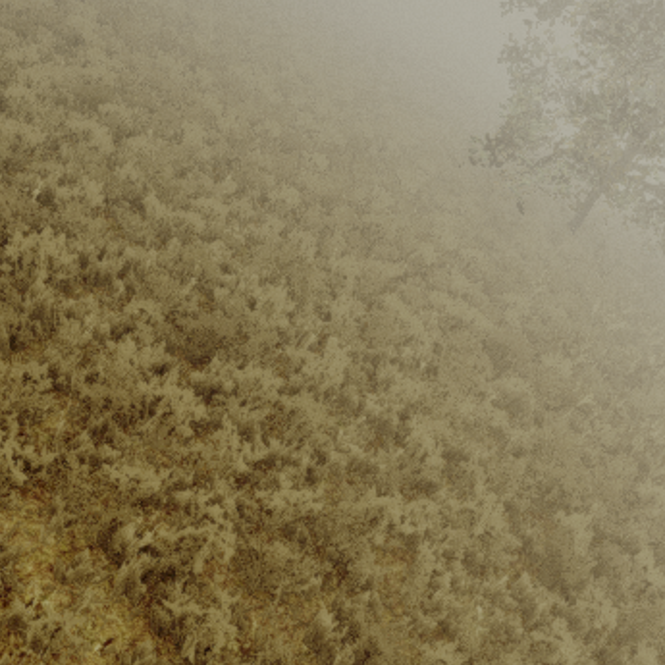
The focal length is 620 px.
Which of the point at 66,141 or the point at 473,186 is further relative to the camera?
the point at 473,186

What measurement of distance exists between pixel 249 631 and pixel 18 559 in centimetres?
176

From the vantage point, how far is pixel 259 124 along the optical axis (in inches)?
498

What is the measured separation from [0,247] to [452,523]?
5.49m

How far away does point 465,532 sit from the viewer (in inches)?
249

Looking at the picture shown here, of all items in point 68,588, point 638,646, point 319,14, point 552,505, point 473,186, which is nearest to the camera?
point 68,588

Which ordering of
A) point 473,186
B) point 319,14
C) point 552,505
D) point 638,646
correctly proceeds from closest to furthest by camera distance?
point 638,646, point 552,505, point 473,186, point 319,14

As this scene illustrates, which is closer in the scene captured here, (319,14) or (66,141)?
(66,141)

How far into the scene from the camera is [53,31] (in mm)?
12085

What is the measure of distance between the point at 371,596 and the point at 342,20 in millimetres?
34287

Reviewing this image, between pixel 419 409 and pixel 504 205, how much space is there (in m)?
12.0

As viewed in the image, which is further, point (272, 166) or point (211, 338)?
point (272, 166)

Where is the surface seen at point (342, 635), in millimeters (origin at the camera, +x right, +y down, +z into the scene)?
(77, 2279, 4703)

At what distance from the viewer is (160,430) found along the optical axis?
561 cm

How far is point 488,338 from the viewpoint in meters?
10.7

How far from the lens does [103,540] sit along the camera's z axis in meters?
4.73

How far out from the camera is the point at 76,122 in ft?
28.9

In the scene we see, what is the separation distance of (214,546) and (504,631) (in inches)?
120

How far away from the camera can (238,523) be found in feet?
17.5

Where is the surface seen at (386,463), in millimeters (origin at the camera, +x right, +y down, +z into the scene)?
(580, 1387, 6592)

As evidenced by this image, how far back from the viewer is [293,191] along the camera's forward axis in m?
10.4

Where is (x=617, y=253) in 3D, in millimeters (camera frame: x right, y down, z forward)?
(9459, -2646, 20209)
